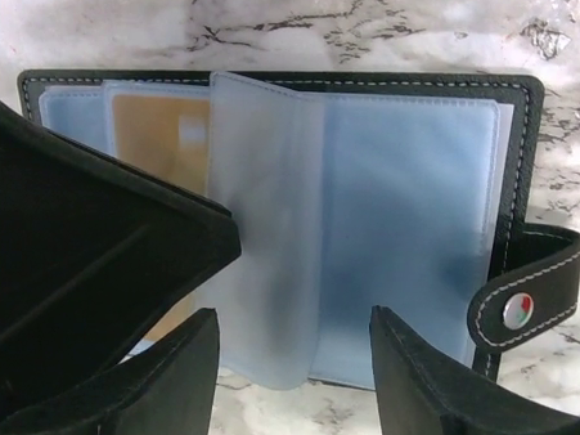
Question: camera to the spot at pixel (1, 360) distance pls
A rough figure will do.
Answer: roughly 98 mm

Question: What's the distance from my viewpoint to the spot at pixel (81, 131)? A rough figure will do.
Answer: roughly 164 mm

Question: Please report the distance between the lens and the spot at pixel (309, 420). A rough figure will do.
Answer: roughly 187 mm

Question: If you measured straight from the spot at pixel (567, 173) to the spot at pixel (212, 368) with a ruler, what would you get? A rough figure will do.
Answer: roughly 111 mm

